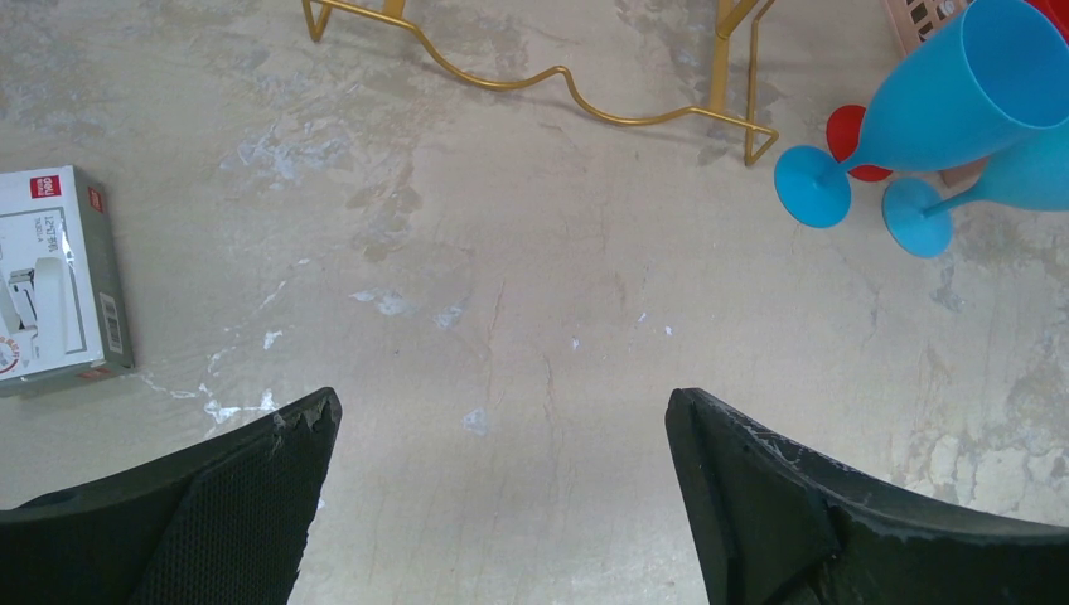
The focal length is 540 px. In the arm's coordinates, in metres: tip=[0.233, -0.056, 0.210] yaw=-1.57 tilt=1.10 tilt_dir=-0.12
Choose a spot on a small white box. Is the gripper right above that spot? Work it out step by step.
Small white box: pixel (64, 330)
Spot straight below the gripper: (450, 428)
Offset right in the picture: about -0.197 m
Offset up in the picture: about 0.042 m
Picture right, in the arm's axes = (cos(yaw), sin(yaw)) = (cos(-1.57), sin(-1.57)) = (0.001, -1.000)
Picture up, in the arm's axes = (-sin(yaw), cos(yaw)) = (1.000, 0.001)
Move = offset right * picture right + offset up * picture up = -0.197 * (0.001, -1.000) + 0.042 * (1.000, 0.001) = (0.042, 0.197) m
Target = tip + move = (0.233, -0.056) + (0.042, 0.197) = (0.275, 0.141) m
Length of the move = sqrt(0.042^2 + 0.197^2) = 0.201 m
Lined up (within 0.02 m)? 0.201 >= 0.02, so no
